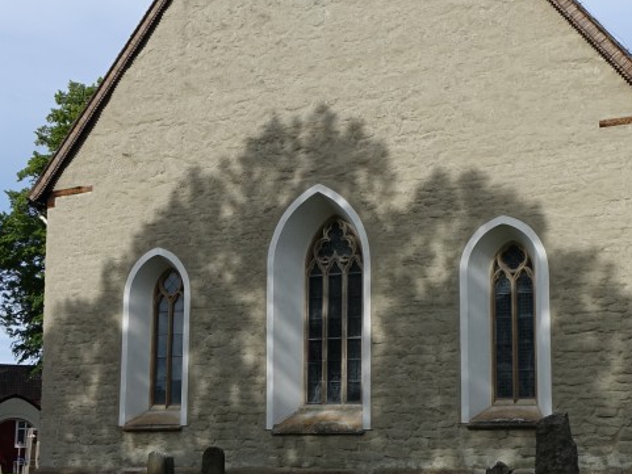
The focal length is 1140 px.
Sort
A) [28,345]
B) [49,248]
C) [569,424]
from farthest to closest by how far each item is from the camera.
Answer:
[28,345], [49,248], [569,424]

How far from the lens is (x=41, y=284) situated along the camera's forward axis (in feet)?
137

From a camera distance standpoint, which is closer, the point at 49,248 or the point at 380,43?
the point at 380,43

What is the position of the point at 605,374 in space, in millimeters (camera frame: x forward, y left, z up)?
(18297, -4704, -2241)

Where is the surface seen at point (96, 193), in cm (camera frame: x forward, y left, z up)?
(2431, 456, 91)

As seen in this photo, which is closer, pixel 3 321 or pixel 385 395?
pixel 385 395

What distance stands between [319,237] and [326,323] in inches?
70.2

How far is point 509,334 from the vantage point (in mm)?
19696

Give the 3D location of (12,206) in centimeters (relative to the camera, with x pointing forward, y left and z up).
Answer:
(4169, 1078, 109)

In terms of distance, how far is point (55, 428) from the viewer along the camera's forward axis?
937 inches

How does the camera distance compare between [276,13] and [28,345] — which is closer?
[276,13]

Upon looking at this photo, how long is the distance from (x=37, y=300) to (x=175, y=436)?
20.0 m

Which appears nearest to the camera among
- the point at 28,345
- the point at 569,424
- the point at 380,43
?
the point at 569,424

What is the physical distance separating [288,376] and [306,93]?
17.7 ft

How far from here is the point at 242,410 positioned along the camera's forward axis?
21784mm

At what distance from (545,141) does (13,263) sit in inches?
1060

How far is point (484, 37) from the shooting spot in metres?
20.1

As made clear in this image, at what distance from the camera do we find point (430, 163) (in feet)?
67.1

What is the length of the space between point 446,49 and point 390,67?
1149 millimetres

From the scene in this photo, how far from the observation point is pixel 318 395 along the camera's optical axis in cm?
2166

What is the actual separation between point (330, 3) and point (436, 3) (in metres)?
2.29

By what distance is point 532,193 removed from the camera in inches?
761

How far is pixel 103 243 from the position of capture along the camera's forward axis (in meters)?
24.0
